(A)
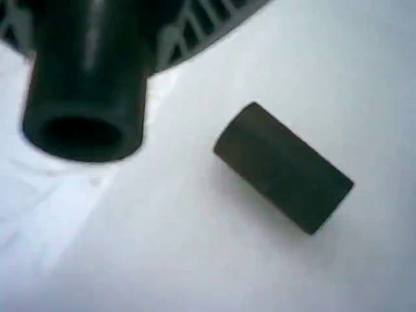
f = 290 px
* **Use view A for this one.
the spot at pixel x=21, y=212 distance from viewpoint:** 22.8 centimeters.
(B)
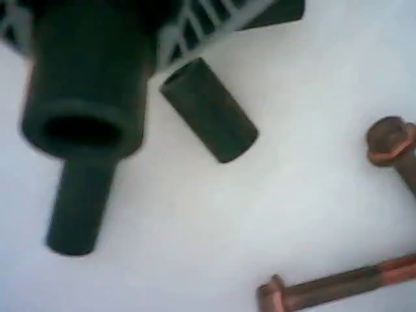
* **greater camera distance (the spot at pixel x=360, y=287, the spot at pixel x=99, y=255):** The spot at pixel x=99, y=255.
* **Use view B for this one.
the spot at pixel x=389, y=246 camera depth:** 21.9 centimeters.
